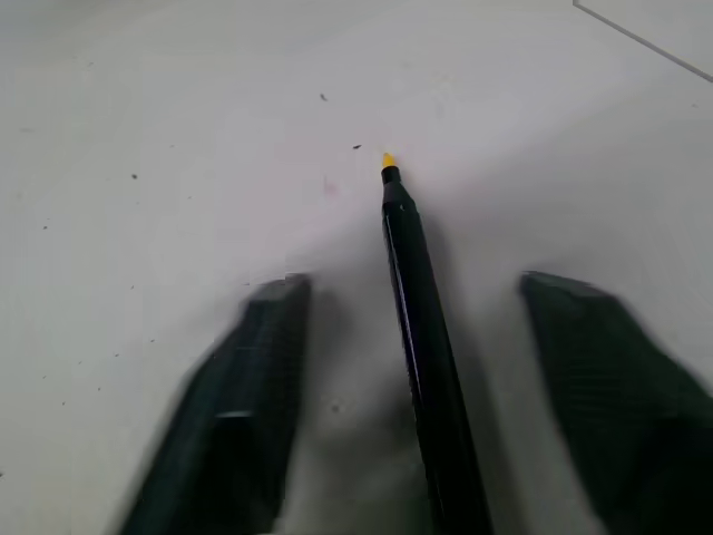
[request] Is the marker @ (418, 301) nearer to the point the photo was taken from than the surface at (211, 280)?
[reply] Yes.
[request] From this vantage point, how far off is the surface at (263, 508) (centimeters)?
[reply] 6.9cm.
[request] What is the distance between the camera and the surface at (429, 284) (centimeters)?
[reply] Estimated at 9.9cm.
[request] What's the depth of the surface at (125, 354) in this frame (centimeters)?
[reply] Looks like 11.4cm.
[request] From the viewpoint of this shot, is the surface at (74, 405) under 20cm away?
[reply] Yes.
